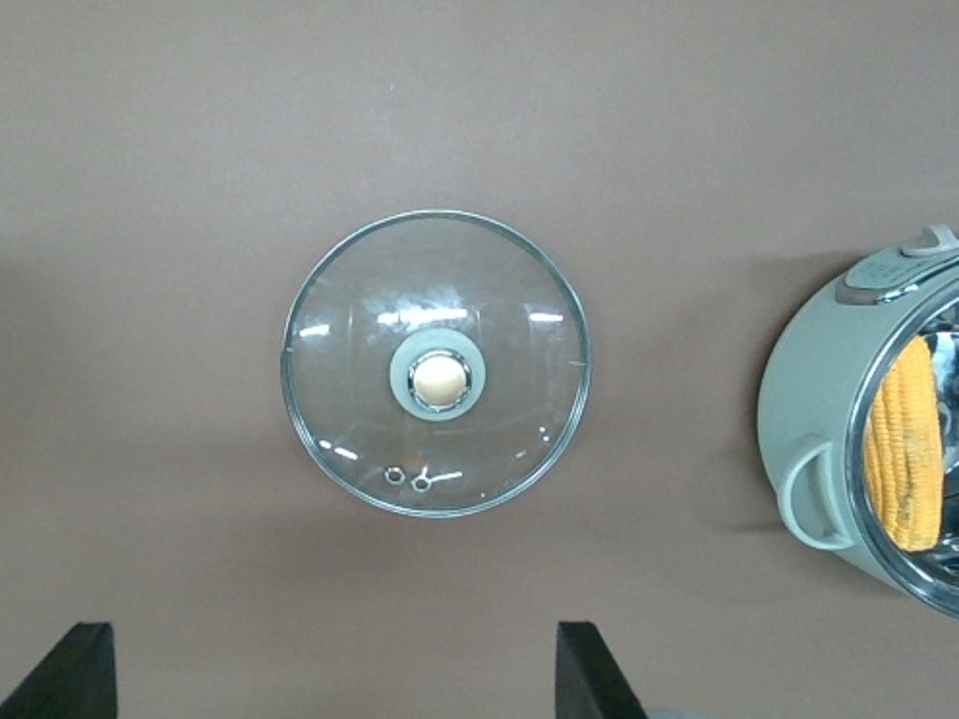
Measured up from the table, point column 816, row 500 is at 9.6 centimeters.
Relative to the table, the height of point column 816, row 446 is 10.9 centimeters.
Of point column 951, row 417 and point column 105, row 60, point column 105, row 60 is lower.
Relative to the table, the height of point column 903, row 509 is 9.4 centimeters.
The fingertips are 42.4 centimeters off the table.
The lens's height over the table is 57.9 centimeters.
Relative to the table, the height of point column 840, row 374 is 10.2 centimeters.
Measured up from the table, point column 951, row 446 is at 4.4 centimeters.
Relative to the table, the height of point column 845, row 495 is 12.1 centimeters.
